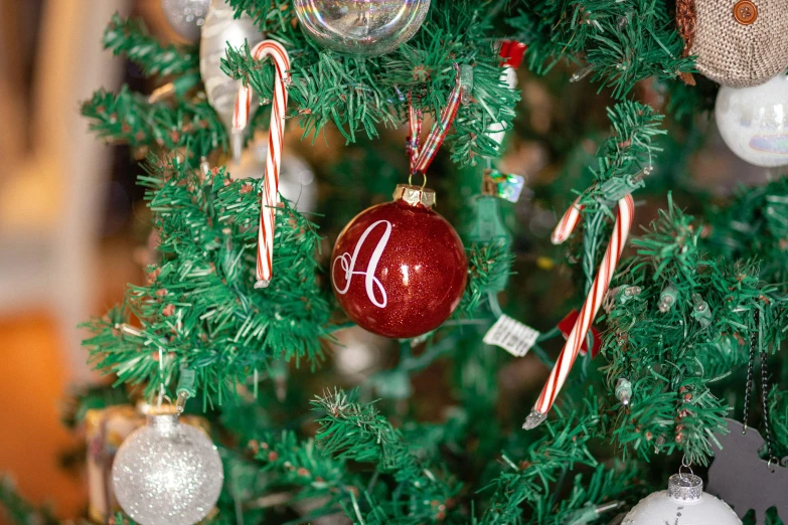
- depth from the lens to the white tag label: 0.71 metres
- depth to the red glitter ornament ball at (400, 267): 0.62 metres
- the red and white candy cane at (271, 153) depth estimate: 0.64 metres
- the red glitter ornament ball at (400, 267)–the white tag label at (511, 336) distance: 0.12 metres
